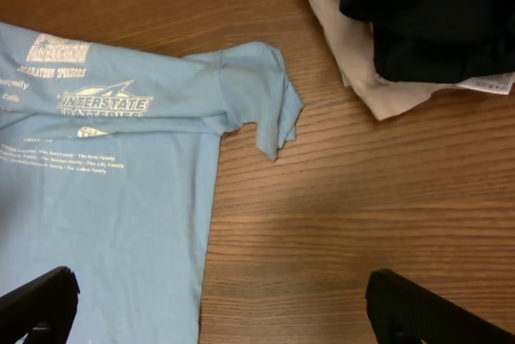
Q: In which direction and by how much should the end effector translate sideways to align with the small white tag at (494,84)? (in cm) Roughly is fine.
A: 21 to the right
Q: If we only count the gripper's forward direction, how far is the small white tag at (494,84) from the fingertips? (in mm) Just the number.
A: 178
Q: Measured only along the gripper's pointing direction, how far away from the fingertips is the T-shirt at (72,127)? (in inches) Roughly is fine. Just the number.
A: 13
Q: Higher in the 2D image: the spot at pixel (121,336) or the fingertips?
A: the fingertips
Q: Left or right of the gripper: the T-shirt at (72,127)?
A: left
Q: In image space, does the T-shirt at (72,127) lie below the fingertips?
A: no
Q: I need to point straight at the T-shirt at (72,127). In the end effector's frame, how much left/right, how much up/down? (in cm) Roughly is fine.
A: 20 to the left; 5 down
